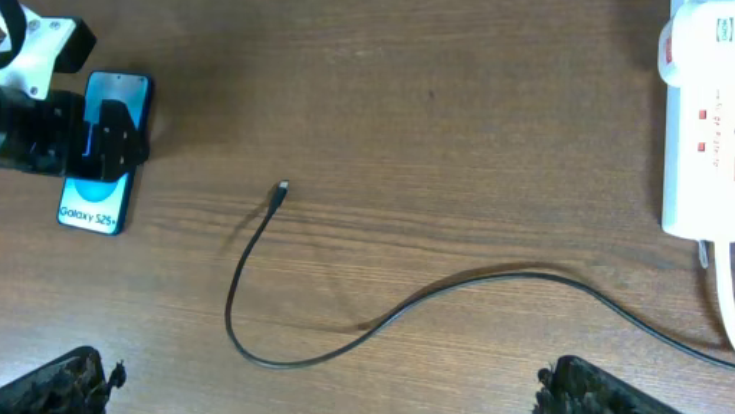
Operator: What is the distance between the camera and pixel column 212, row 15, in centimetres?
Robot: Approximately 44.1 centimetres.
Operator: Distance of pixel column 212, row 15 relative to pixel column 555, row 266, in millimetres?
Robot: Approximately 381 millimetres.
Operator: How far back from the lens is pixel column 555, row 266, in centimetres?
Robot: Approximately 36.1 centimetres.
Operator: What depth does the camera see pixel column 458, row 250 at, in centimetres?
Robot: Approximately 37.4 centimetres.
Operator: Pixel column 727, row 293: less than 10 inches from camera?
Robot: No.
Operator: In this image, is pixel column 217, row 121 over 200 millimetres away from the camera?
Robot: Yes.
